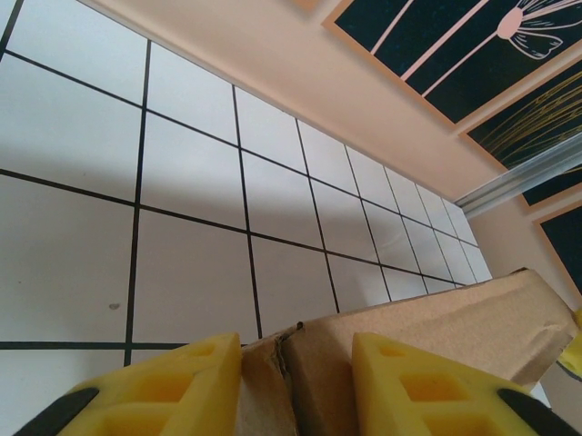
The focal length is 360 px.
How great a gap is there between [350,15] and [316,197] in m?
0.214

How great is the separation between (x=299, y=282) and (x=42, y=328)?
0.205m

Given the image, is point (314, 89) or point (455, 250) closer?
point (314, 89)

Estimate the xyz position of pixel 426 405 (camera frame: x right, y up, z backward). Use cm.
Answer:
(2.3, -3.2, -6.1)

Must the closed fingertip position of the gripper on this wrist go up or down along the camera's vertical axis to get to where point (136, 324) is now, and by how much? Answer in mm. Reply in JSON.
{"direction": "down", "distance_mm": 31}

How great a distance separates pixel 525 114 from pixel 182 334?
2.177 feet

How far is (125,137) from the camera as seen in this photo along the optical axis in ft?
0.932

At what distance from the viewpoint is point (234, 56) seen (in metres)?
0.428

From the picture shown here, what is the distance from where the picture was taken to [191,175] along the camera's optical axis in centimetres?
31.2

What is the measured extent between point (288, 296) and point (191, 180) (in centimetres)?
13.3

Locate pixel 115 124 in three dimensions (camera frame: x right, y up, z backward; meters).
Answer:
(-0.137, 0.075, -0.283)

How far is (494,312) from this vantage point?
179mm

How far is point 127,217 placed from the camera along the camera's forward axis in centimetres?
25.3

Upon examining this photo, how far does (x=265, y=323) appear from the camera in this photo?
0.949ft

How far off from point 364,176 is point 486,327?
389mm

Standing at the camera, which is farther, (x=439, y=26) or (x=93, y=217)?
(x=439, y=26)

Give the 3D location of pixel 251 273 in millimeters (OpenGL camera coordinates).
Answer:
(-32, -46, -305)

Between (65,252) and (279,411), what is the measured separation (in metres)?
0.189

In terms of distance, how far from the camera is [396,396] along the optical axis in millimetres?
63

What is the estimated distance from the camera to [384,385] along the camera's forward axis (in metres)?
0.066

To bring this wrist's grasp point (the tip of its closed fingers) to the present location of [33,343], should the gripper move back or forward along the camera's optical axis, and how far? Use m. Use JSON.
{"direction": "forward", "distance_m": 0.090}

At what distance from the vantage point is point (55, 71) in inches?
10.61

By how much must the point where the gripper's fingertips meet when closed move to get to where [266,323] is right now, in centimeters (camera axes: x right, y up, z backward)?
(-1.9, -5.0, -19.6)

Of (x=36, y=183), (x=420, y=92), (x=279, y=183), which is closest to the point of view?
(x=36, y=183)

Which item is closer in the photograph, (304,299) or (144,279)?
(144,279)

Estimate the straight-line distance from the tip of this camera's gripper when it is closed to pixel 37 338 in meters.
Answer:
0.164

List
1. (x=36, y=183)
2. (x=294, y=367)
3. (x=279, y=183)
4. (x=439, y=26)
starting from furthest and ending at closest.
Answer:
(x=439, y=26) → (x=279, y=183) → (x=36, y=183) → (x=294, y=367)
